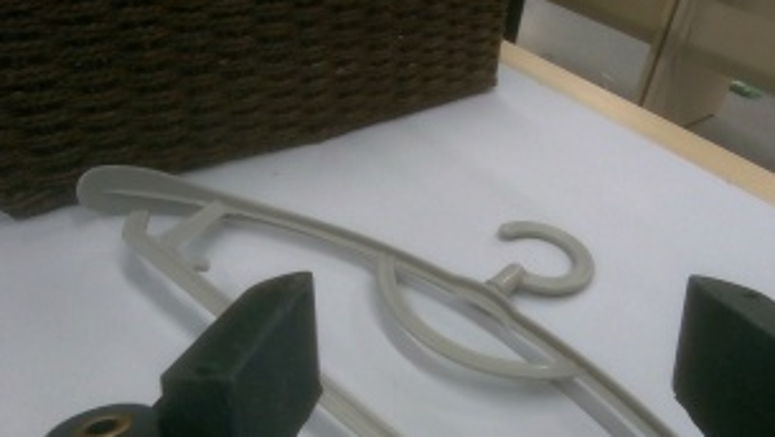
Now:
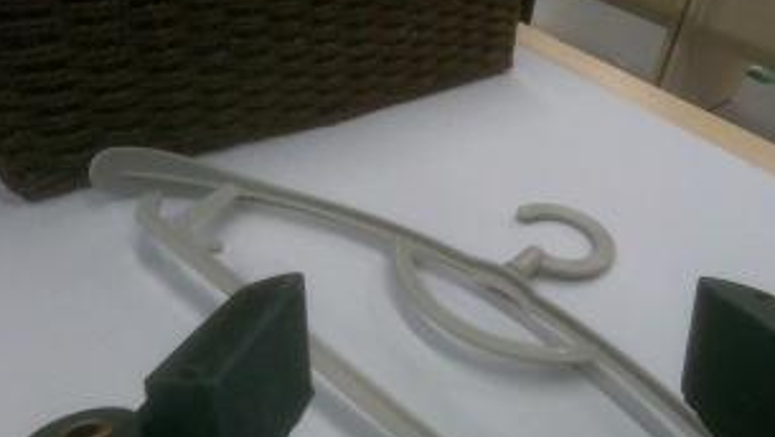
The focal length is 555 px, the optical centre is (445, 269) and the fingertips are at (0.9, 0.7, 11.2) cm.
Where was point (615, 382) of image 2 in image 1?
[592, 397]
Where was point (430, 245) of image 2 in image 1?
[413, 263]
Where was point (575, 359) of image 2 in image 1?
[554, 375]
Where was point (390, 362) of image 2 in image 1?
[372, 378]
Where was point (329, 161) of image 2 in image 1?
[314, 179]
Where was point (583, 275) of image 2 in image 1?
[562, 292]
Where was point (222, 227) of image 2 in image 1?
[208, 245]
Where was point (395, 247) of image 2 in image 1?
[378, 265]
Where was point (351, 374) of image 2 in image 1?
[334, 391]
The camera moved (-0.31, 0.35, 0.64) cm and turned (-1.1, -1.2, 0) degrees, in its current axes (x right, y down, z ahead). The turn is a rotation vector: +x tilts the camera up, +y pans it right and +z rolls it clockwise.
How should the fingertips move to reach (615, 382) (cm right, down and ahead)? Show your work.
Same point in image 1: (592, 397)
Lens distortion: small
With the camera's turn undone = (592, 397) rotated by (1.1, 1.2, 0) degrees = (604, 387)
Shift in x = 604 - 615 = -11 px
Pixels from centre = 604 - 445 = 159 px
Depth = (focal length * move right - pixels from centre * move ahead) / shift = (555 * (-0.31) - 159 * 0.64) / (-11) = (-172.05 - 101.76) / (-11) = -273.81 / (-11) = 24.9 cm
Right of the camera = (x - centre x) * depth / focal length = (615 - 445) * 24.9 / 555 = 7.6 cm
Down from the camera = (y - centre y) * depth / focal length = (382 - 269) * 24.9 / 555 = 5.1 cm
Offset = (right, down, depth) - fingertips = (7.6, 5.1, 24.9) - (0.9, 0.7, 11.2) = (6.7, 4.4, 13.7) cm
If I closed now, would that point be between the fingertips? no
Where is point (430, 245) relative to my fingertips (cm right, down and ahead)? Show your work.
Same point in image 1: (413, 263)
Lens distortion: small
With the camera's turn undone = (413, 263) rotated by (1.1, 1.2, 0) degrees = (425, 252)
Shift in y = 252 - 245 = 7 px, too small to triangulate
Estimated depth ≈ 28.6 cm
Right of the camera = (x - centre x) * depth / focal length = (430 - 445) * 28.6 / 555 = -0.8 cm
Down from the camera = (y - centre y) * depth / focal length = (245 - 269) * 28.6 / 555 = -1.2 cm
Offset = (right, down, depth) - fingertips = (-0.8, -1.2, 28.6) - (0.9, 0.7, 11.2) = (-1.7, -1.9, 17.4) cm
If I closed now, would that point be between the fingertips? no
